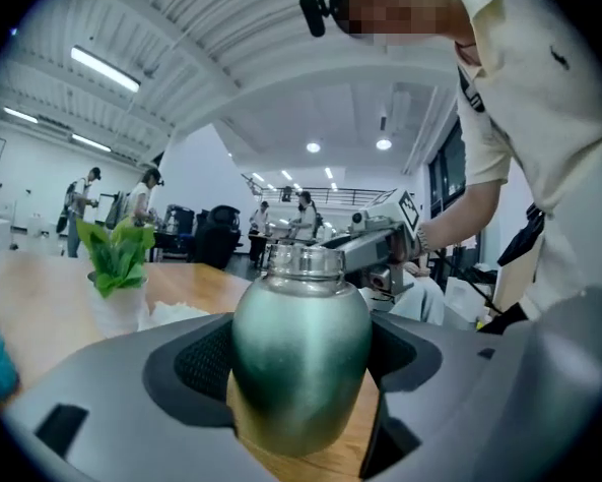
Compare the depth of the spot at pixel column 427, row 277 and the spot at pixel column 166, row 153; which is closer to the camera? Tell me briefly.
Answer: Looks like the spot at pixel column 427, row 277.
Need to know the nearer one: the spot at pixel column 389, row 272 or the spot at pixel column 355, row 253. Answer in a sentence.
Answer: The spot at pixel column 355, row 253 is closer to the camera.
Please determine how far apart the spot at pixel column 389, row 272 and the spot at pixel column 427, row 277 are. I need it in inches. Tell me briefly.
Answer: Straight line: 45.5 inches.
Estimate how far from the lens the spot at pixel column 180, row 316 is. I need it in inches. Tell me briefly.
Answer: 9.2 inches, roughly.
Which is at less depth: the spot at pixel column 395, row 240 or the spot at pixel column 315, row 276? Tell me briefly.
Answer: Going with the spot at pixel column 315, row 276.
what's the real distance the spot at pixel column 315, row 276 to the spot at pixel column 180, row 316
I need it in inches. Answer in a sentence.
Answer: It comes to 12.6 inches.
